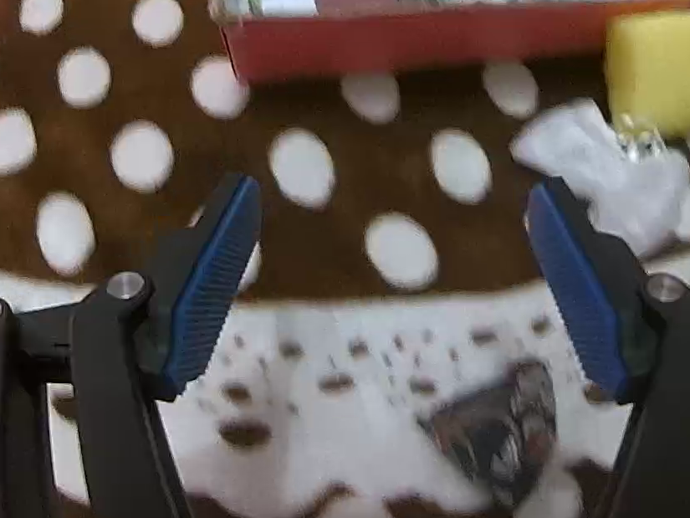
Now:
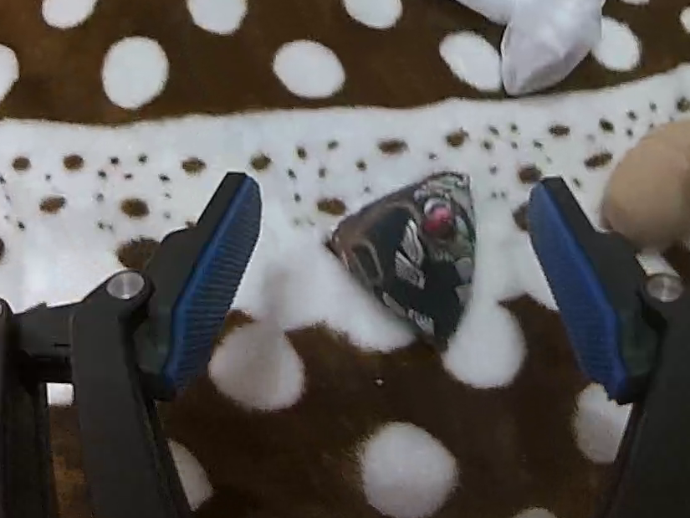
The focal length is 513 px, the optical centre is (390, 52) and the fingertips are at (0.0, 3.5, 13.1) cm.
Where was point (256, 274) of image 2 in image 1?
[356, 453]
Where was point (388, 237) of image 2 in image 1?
[486, 441]
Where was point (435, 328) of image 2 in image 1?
[513, 498]
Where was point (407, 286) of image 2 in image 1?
[497, 475]
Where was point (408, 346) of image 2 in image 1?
[487, 510]
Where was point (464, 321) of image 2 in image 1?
[535, 486]
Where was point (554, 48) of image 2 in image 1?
[637, 237]
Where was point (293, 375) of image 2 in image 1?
out of view
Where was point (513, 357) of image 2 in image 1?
[571, 512]
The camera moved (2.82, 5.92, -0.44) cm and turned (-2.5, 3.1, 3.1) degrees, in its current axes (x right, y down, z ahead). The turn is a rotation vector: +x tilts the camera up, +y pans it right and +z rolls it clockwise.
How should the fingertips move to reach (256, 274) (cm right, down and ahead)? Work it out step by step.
In image 1: (356, 453)
Lens distortion: too large to triangulate
Depth ≈ 13.9 cm
Right of the camera ≈ -4.0 cm
Down from the camera ≈ 6.6 cm
From the fingertips = (right, down, depth) − fingertips = (-4.0, 6.6, 13.9) − (0.0, 3.5, 13.1) = (-4.0, 3.1, 0.8) cm
Between the fingers? no
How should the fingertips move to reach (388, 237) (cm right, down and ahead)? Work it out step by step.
In image 1: (486, 441)
Lens distortion: too large to triangulate
Depth ≈ 12.8 cm
Right of the camera ≈ 0.0 cm
Down from the camera ≈ 4.8 cm
From the fingertips = (right, down, depth) − fingertips = (0.0, 4.8, 12.8) − (0.0, 3.5, 13.1) = (0.0, 1.3, -0.3) cm
Between the fingers? maybe
